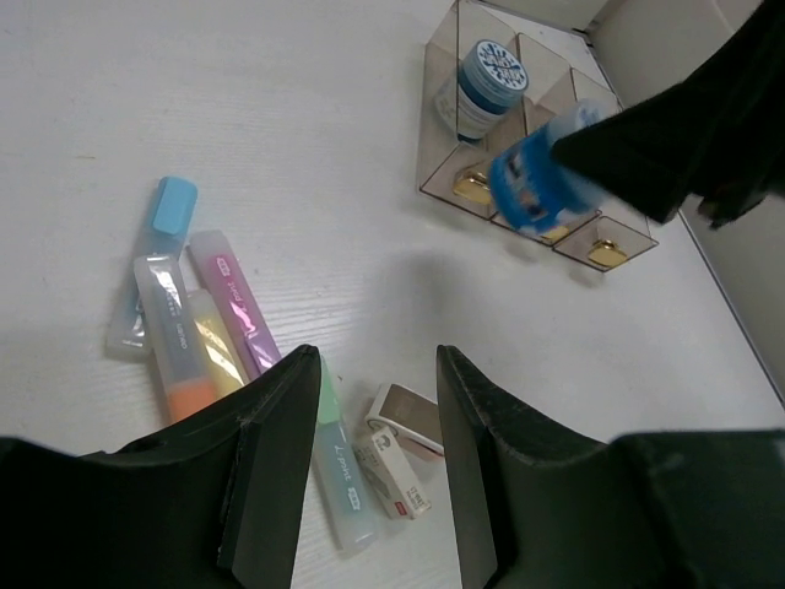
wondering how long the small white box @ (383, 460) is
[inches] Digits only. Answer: 2.1
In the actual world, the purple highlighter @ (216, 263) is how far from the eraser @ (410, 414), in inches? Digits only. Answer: 6.0
